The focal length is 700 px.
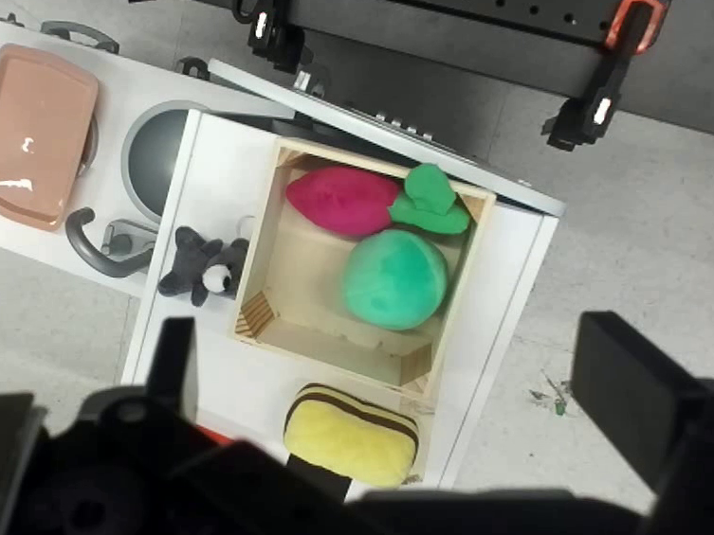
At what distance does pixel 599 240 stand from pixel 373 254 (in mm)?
900

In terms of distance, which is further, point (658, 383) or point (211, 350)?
point (211, 350)

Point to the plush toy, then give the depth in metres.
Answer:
(353, 442), 0.458 metres

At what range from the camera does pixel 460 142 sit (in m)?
1.234

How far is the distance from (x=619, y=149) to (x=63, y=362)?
1.181 meters

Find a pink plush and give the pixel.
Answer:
[343, 201]

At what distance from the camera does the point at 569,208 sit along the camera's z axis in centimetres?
123.3

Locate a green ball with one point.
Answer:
(395, 279)

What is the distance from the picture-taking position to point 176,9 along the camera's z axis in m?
1.286

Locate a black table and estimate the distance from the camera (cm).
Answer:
(467, 44), 57.3 cm

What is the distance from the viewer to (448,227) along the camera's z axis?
1.375ft

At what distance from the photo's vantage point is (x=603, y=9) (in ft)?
1.795

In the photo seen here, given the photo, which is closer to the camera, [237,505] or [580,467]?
[237,505]

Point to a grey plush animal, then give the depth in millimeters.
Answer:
[202,265], 474 millimeters

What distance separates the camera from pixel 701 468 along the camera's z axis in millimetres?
99

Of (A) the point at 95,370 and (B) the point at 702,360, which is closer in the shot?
(B) the point at 702,360

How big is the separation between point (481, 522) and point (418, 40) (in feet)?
1.752

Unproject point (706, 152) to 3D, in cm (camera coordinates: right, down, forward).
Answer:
(55.3, -18.4, 120.2)

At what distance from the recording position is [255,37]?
21.81 inches

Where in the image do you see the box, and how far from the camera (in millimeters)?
(302, 277), 493 millimeters

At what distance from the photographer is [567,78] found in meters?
0.569

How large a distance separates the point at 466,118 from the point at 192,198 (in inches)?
31.95

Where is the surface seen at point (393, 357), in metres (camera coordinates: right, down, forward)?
(0.024, 0.062, 0.485)
